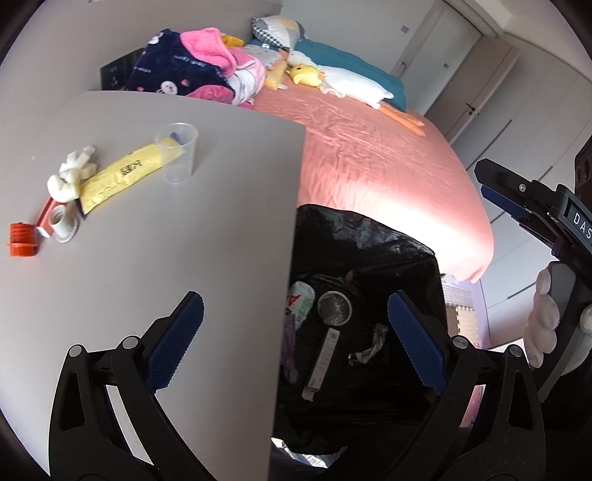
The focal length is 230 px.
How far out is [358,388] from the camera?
416 mm

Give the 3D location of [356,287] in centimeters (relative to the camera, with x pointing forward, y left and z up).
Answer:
(55.3, -14.8, -12.8)

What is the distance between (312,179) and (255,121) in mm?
507

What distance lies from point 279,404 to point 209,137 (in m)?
0.49

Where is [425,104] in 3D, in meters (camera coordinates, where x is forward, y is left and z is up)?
(3.221, -2.369, 2.446)

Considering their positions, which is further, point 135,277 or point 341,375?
point 341,375

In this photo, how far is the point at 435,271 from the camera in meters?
0.40

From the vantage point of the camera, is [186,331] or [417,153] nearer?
[186,331]

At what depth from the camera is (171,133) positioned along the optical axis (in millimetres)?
193

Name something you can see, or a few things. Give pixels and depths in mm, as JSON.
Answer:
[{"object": "nightstand", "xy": [207, 229], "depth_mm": 205}, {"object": "black-lined bin", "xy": [392, 241], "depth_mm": 421}]

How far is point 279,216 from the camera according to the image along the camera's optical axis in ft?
0.80

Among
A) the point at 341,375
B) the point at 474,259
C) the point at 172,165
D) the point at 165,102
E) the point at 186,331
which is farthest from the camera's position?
the point at 474,259

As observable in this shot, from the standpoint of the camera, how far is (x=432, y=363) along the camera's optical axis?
0.204ft

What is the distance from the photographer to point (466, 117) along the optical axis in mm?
1793

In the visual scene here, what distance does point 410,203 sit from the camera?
900 millimetres

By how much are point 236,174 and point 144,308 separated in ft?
0.58

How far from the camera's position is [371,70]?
142.8 centimetres

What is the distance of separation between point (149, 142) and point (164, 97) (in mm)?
140
